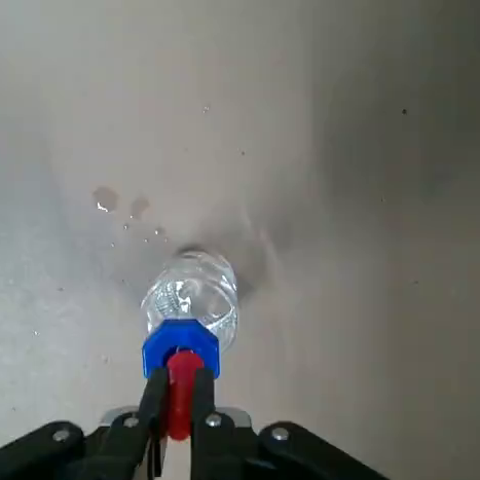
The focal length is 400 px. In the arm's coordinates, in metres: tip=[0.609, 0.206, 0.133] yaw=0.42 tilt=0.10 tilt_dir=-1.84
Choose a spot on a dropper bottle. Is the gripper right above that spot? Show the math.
Dropper bottle: at (190, 295)
Going straight down, the gripper lands at: (205, 291)
Gap right in the image: about -0.003 m
Gap up in the image: about 0.019 m
Image right, in the arm's axes = (cos(yaw), sin(yaw)) = (cos(0.42), sin(0.42)) = (0.913, 0.408)
Image up, in the arm's axes = (-sin(yaw), cos(yaw)) = (-0.408, 0.913)
Move = gap right * image right + gap up * image up = -0.003 * (0.913, 0.408) + 0.019 * (-0.408, 0.913) = (-0.010, 0.016) m
Target = tip + move = (0.609, 0.206) + (-0.010, 0.016) = (0.599, 0.222) m
Length of the move = sqrt((-0.010)^2 + 0.016^2) = 0.019 m
Lined up (within 0.02 m)? 0.019 < 0.02, so yes
